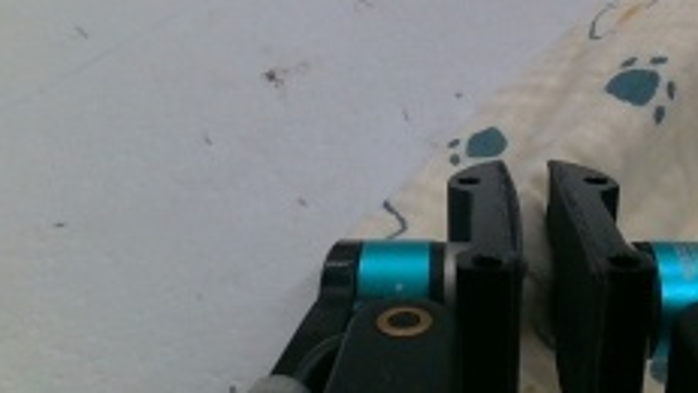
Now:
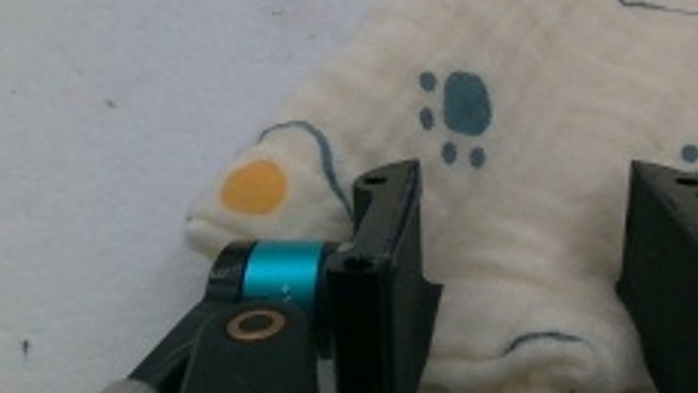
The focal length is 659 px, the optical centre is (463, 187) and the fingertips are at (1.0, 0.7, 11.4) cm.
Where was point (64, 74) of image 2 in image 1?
[266, 173]
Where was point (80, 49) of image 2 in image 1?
[278, 156]
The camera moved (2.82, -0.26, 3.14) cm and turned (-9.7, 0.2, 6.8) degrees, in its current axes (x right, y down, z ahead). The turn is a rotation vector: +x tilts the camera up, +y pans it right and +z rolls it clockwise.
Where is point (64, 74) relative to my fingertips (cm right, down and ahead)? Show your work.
In image 1: (266, 173)
Lens distortion: small
Without the rotation = (266, 173) rotated by (9.7, -0.2, -6.8) degrees = (254, 84)
Disparity in x = 254 − 64 = 190 px
Pixels from centre = 254 − 463 = -209 px
Depth = (focal length × move right − pixels from centre × move ahead) ÷ disparity = (659 × 2.82 − (-209) × 3.14) ÷ 190 = (1858.38 − (-656.26)) ÷ 190 = 2514.64 ÷ 190 = 13.2 cm
Right of the camera = (x − centre x) × depth ÷ focal length = (64 − 463) × 13.2 ÷ 659 = -8.0 cm
Down from the camera = (y − centre y) × depth ÷ focal length = (74 − 187) × 13.2 ÷ 659 = -2.3 cm
From the fingertips = (right, down, depth) − fingertips = (-8.0, -2.3, 13.2) − (1.0, 0.7, 11.4) = (-9.0, -3.0, 1.8) cm
Between the fingers? no
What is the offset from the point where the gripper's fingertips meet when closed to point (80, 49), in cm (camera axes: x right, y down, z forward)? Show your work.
In image 1: (278, 156)
Lens distortion: small
Without the rotation = (278, 156) rotated by (9.7, -0.2, -6.8) degrees = (263, 65)
Disparity in x = 263 − 80 = 183 px
Pixels from centre = 263 − 463 = -200 px
Depth = (focal length × move right − pixels from centre × move ahead) ÷ disparity = (659 × 2.82 − (-200) × 3.14) ÷ 183 = (1858.38 − (-628)) ÷ 183 = 2486.38 ÷ 183 = 13.6 cm
Right of the camera = (x − centre x) × depth ÷ focal length = (80 − 463) × 13.6 ÷ 659 = -7.9 cm
Down from the camera = (y − centre y) × depth ÷ focal length = (49 − 187) × 13.6 ÷ 659 = -2.8 cm
From the fingertips = (right, down, depth) − fingertips = (-7.9, -2.8, 13.6) − (1.0, 0.7, 11.4) = (-8.9, -3.5, 2.2) cm
Between the fingers? no
